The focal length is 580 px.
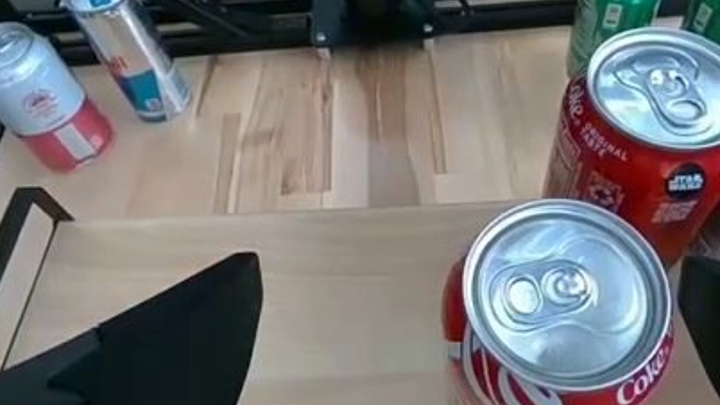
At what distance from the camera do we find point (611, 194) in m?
0.186

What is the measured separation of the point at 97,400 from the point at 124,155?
52.6cm

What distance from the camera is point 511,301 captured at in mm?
149

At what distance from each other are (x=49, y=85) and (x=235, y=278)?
1.499ft

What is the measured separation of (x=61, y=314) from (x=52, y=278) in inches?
0.89

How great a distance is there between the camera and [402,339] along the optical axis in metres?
0.275

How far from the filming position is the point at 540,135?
50.0 centimetres

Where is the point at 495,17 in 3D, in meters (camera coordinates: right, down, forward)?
(0.138, -0.189, 0.571)

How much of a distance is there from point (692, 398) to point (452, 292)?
0.511 ft

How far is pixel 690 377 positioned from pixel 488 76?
0.362 m

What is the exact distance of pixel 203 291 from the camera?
0.089 metres

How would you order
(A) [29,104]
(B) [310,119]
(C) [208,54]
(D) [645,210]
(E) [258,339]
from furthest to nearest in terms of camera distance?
(C) [208,54] → (B) [310,119] → (A) [29,104] → (E) [258,339] → (D) [645,210]

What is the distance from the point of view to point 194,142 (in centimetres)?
55.1

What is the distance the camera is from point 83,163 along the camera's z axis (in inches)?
21.59

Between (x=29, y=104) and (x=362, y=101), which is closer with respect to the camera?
(x=29, y=104)

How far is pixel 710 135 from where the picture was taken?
0.553ft

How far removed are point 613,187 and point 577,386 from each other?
0.075 meters

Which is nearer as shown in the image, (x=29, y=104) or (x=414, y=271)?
(x=414, y=271)

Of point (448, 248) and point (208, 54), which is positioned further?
point (208, 54)

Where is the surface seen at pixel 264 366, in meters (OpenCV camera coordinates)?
(-0.043, 0.075, 0.278)

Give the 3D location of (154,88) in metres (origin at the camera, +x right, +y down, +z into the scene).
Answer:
(-0.180, -0.102, 0.536)

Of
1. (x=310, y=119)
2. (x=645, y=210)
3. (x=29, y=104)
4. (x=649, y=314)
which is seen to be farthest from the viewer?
(x=310, y=119)

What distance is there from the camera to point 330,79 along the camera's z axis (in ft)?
1.868
